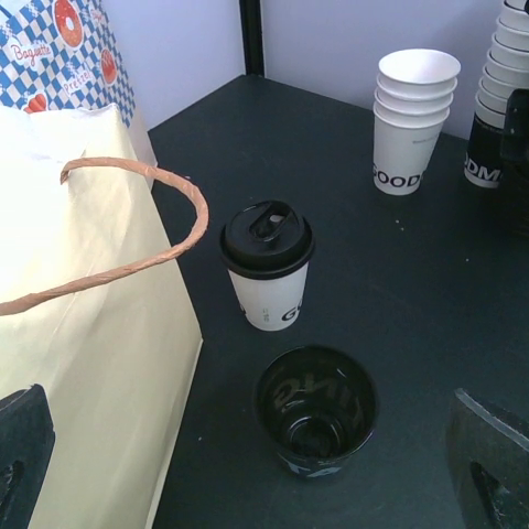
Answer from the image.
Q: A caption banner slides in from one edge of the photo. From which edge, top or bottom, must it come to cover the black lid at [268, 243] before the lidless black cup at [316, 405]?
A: Top
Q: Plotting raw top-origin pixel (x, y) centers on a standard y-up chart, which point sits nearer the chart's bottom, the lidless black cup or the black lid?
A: The black lid
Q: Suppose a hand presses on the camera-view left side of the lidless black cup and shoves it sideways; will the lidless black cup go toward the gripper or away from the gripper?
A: Away from the gripper
